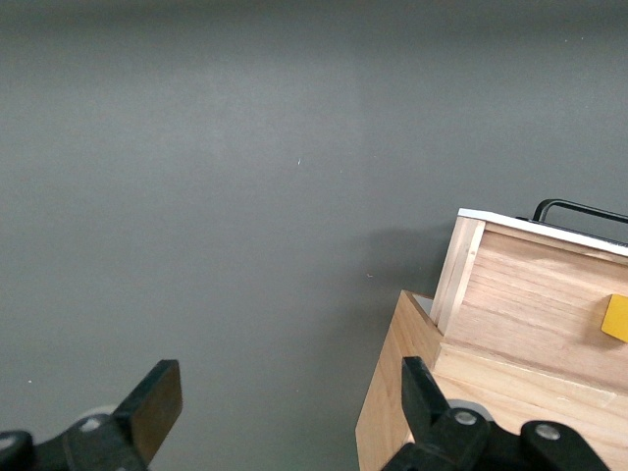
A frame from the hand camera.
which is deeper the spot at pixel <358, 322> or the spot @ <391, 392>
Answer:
The spot at pixel <358, 322> is farther.
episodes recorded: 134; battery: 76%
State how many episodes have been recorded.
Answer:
134 episodes have been recorded.
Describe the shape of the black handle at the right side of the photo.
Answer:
A long bar with a curved end
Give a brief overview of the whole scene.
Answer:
A plain grey surface fills most of the view, with a light wooden structure at the lower right that has a black handle on its white-edged panel and a small yellow piece on its side. Two dark gripper fingers reach in from the bottom edge.
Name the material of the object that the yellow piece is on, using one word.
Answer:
Wood
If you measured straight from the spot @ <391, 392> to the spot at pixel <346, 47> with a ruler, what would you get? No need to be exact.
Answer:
~48 cm
